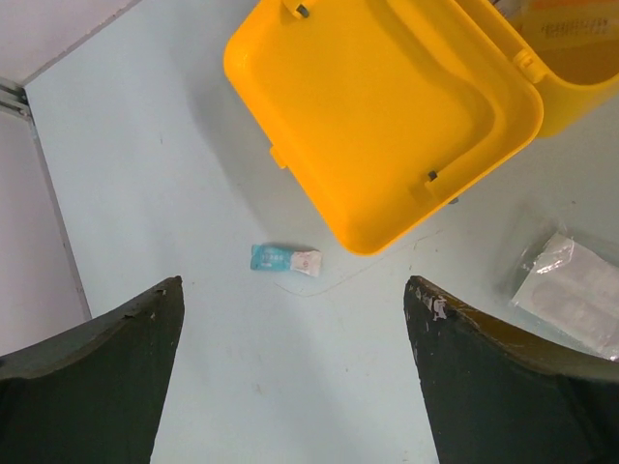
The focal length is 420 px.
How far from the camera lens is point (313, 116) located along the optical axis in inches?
13.26

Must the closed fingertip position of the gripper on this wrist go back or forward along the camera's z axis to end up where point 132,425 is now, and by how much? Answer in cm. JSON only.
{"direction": "back", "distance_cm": 4.8}

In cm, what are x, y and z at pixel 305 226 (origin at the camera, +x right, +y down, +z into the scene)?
(-0.5, -0.5, 40.9)

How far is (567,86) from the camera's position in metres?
0.24

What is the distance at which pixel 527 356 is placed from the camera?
0.08 m

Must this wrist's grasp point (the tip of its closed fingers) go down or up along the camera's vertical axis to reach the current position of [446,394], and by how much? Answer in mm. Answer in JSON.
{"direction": "down", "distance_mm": 23}

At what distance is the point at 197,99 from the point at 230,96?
41mm

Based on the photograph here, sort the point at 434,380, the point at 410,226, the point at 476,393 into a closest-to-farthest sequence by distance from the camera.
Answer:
the point at 476,393, the point at 434,380, the point at 410,226

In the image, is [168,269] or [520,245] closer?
[520,245]

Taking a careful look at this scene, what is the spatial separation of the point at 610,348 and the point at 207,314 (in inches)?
14.09

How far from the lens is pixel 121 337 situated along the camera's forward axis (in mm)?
95

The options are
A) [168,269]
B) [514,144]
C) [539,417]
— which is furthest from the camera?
[168,269]

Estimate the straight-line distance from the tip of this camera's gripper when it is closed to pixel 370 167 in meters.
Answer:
0.19

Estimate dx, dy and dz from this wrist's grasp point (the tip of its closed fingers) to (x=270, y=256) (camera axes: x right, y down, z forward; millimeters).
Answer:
(-33, 5, 262)

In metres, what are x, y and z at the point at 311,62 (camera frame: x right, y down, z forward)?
(0.002, -0.137, 0.337)

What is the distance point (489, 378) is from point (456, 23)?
255 millimetres

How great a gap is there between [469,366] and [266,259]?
329mm

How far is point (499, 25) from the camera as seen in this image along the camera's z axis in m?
0.25

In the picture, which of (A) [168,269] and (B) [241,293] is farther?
(A) [168,269]

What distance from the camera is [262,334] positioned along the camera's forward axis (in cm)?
41.5

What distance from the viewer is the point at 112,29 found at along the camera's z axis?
1.652 feet

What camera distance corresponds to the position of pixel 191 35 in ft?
1.53

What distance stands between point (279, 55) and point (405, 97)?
0.384ft

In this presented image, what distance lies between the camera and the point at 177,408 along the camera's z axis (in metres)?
0.44

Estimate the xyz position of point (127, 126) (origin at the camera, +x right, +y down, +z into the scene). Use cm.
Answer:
(-21.6, -12.5, 48.4)

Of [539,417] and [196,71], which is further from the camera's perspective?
[196,71]

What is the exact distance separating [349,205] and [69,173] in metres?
0.38
